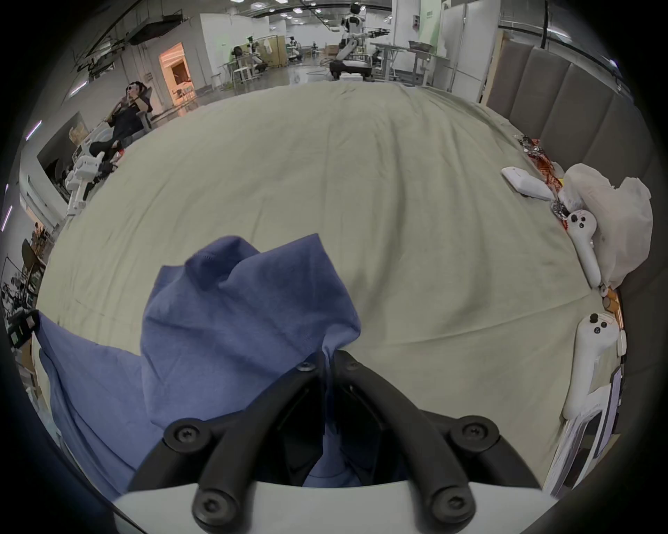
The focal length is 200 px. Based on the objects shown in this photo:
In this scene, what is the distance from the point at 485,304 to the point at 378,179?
0.492 feet

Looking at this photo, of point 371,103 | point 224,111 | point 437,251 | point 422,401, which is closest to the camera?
point 422,401

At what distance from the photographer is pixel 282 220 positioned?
0.533 feet

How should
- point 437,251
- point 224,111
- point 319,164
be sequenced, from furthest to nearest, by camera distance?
point 224,111
point 319,164
point 437,251

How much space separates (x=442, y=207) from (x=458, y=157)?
0.403ft

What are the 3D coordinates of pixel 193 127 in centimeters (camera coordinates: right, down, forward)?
(-37.7, -37.6, 35.0)

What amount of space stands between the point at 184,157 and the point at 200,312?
1.039 feet

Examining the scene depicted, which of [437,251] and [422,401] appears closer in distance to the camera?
[422,401]

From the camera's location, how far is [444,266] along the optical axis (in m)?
0.137

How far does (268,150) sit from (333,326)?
236 millimetres

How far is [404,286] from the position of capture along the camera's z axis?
0.432 feet

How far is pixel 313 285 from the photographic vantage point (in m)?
0.115

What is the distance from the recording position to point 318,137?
0.234 m

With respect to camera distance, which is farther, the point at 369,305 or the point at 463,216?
the point at 463,216

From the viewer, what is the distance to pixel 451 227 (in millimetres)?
154

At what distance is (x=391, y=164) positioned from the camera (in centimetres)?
19.7

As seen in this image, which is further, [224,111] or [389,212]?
[224,111]

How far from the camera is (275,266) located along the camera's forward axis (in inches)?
4.51

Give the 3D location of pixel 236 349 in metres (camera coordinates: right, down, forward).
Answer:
(-0.065, 0.055, 0.114)

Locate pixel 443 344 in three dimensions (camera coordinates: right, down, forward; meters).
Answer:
(0.072, 0.051, 0.112)

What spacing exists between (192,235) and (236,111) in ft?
1.385

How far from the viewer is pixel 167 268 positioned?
0.138 m

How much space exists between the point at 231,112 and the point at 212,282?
0.501 meters
